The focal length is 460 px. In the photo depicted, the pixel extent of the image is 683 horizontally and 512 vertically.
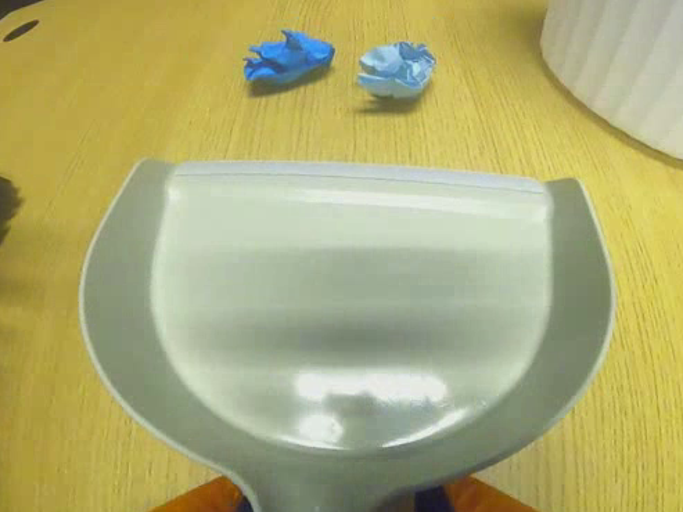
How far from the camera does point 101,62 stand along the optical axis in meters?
0.34

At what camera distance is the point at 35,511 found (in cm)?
14.9

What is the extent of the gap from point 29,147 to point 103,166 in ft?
0.31

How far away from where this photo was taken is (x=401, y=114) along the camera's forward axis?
0.27 m

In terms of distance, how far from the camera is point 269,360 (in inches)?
6.16

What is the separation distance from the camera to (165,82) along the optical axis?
0.30 meters

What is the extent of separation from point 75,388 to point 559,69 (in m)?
0.37

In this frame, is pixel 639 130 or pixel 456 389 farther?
pixel 639 130

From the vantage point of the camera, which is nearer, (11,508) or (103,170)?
(11,508)

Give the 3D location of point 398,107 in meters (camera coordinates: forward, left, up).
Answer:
(0.271, -0.035, 0.107)

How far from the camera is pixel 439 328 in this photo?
16.2 centimetres

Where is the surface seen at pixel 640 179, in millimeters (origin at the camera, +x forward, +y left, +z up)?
(233, -181, 60)

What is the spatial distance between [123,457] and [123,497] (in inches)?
0.84

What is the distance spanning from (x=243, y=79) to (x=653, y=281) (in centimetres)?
29.1

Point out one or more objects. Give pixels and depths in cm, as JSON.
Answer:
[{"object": "grey dustpan", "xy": [345, 316], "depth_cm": 16.4}]

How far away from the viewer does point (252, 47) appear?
277 millimetres

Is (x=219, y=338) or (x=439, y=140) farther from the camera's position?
(x=439, y=140)

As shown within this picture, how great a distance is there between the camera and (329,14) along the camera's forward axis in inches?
13.53
